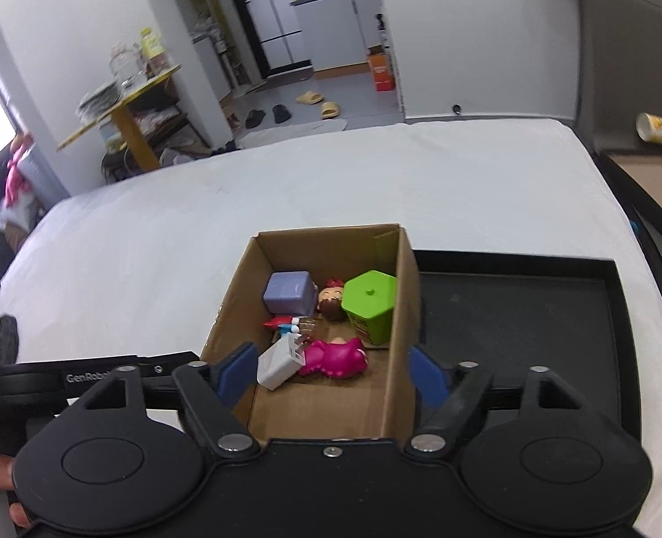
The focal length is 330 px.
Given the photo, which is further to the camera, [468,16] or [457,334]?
[468,16]

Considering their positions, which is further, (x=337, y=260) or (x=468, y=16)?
(x=468, y=16)

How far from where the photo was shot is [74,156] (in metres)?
1.27

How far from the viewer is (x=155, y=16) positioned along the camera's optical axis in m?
1.13

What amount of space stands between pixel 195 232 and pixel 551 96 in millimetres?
1588

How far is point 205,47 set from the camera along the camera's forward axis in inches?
88.39

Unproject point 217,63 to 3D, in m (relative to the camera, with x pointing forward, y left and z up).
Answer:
(2.446, 1.053, 1.886)

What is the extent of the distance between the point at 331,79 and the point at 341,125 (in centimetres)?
99.3

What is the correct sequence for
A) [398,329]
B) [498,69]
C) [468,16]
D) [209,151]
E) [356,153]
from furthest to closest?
[209,151], [498,69], [468,16], [356,153], [398,329]

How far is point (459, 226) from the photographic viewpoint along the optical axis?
15.25 inches

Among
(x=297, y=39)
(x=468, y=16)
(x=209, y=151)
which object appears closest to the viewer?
(x=468, y=16)

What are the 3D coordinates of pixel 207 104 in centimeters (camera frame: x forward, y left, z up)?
(163.9, 72.0, 95.4)

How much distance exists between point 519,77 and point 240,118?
1869mm

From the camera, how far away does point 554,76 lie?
3.404 feet

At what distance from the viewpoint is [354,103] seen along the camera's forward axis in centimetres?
185.4

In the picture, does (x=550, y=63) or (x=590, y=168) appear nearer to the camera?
(x=590, y=168)

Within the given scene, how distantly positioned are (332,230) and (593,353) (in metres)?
0.28

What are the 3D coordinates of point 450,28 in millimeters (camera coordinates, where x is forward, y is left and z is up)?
(1054, -510, 1034)

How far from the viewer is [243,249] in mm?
468

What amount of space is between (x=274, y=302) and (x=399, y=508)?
291mm

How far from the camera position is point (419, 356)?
115 millimetres

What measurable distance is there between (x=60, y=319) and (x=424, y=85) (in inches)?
63.76

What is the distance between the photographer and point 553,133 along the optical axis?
468 millimetres
